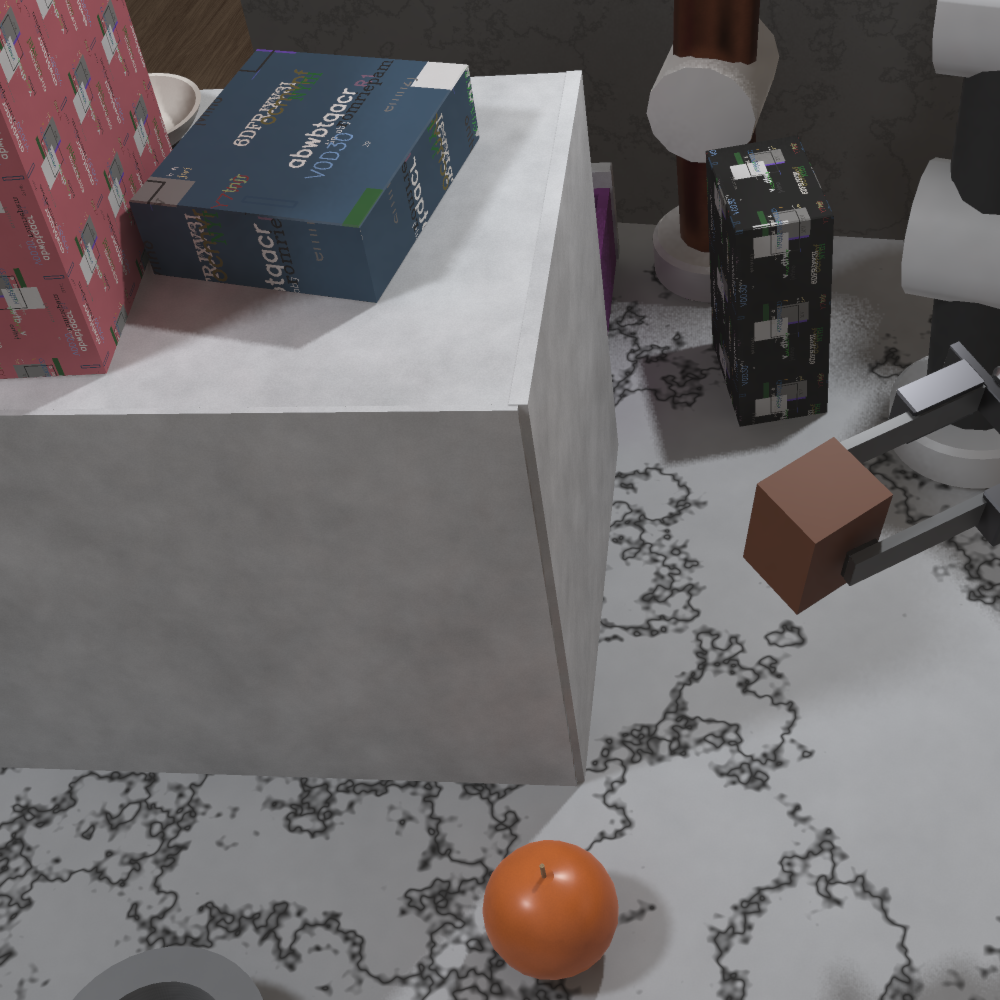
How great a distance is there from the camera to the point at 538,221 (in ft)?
2.60

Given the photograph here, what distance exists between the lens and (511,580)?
0.78 m

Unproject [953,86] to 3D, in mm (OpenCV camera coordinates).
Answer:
(385, -351, 1317)

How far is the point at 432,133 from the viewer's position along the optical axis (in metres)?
0.79

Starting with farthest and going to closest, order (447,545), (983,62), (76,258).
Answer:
(983,62), (447,545), (76,258)

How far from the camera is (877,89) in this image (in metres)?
1.34

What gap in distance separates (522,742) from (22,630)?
0.937ft

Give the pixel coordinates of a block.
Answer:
[813, 522]

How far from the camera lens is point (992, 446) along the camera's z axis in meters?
1.00

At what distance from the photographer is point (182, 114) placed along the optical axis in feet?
2.94

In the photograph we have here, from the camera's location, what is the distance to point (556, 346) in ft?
2.58

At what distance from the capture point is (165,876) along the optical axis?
0.90 metres

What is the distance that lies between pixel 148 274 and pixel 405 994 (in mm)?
403

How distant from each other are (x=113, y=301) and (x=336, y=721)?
10.80 inches

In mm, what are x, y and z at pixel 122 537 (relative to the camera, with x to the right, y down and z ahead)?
(-193, 19, 791)

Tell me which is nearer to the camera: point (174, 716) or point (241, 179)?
point (241, 179)

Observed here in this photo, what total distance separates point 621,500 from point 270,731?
0.30 metres

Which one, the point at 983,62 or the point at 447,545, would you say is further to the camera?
the point at 983,62
